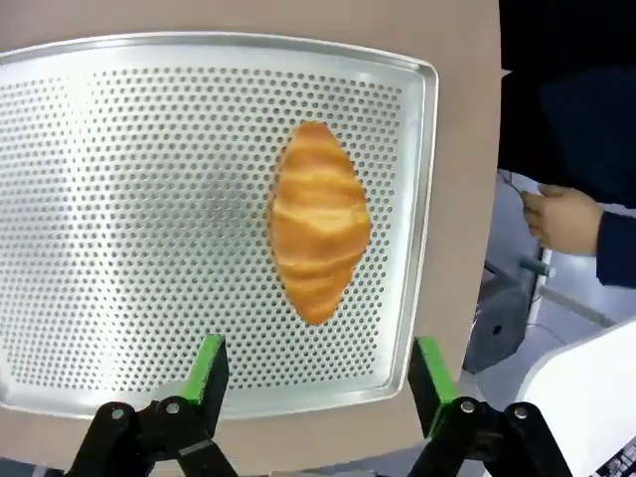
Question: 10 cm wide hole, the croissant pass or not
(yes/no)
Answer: Yes

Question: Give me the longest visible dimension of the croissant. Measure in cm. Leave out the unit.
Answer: 14.2

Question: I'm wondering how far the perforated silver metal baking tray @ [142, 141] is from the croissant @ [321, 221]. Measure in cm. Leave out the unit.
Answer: 13.9

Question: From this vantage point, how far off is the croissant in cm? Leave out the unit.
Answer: 22.4

